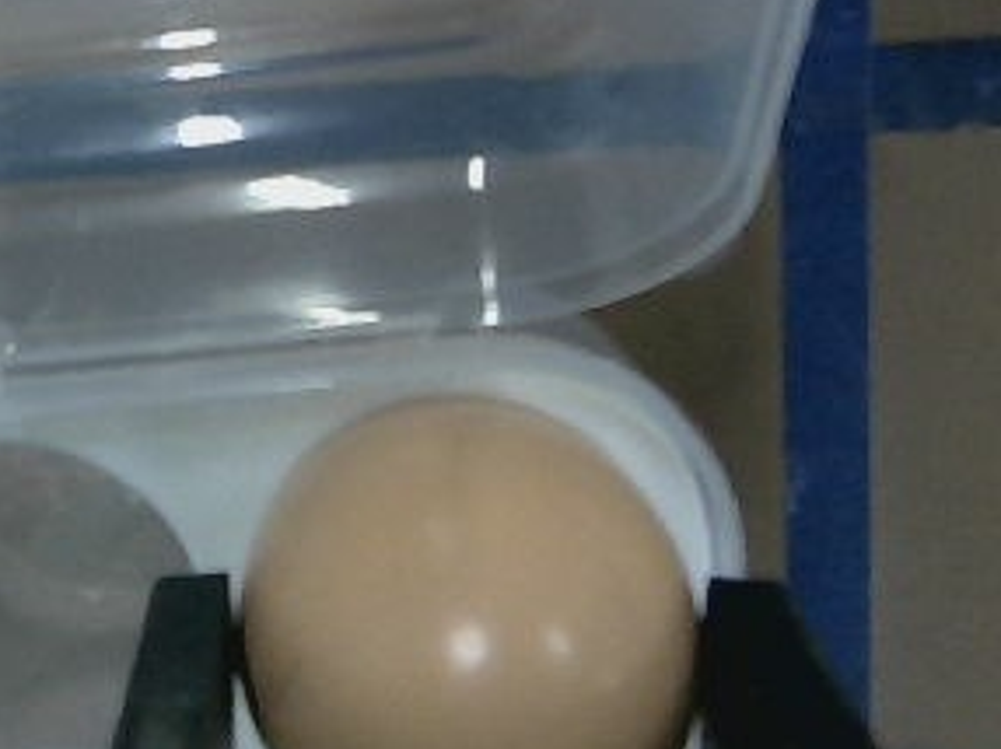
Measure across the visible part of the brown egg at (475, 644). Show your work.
Physical span ≈ 3.9 cm
Opposite edges: (241, 615), (689, 671)
Apparent span = √((689 − 241)² + (671 − 615)²) = 451 px
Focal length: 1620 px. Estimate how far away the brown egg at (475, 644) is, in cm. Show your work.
Distance = focal length × physical span ÷ apparent span = 1620 × 3.9 ÷ 451 = 14.0 cm
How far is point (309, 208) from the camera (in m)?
0.18
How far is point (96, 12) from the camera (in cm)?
18.0
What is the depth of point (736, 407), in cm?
18.6
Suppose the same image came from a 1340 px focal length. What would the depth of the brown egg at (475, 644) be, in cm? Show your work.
Distance = focal length × physical span ÷ apparent span = 1340 × 3.9 ÷ 451 = 11.6 cm
